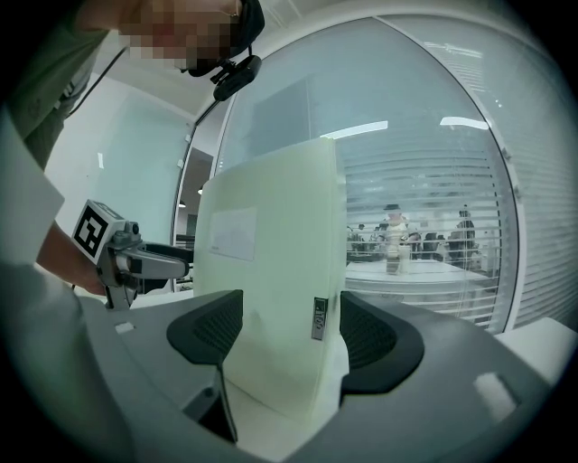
Distance of the spot at [212, 299] from the lens? Answer in a sentence. I'd estimate 6.6 centimetres.
Distance of the spot at [305, 100] from the lens? Answer in a sentence. I'd estimate 40.6 centimetres.
Distance of the spot at [191, 135] from the lens? Answer in a sentence. I'd estimate 118.6 centimetres.
Distance of the spot at [237, 150] from the lens? Answer in a sentence. I'd estimate 58.0 centimetres.
Distance of the spot at [368, 166] from the lens? Answer in a sentence. I'd estimate 29.5 centimetres.
Distance of the spot at [366, 121] from the lens? Answer in a sentence. I'd estimate 29.5 centimetres.
the depth at the spot at [167, 188]? Tell me briefly. Close to 106.0 centimetres.
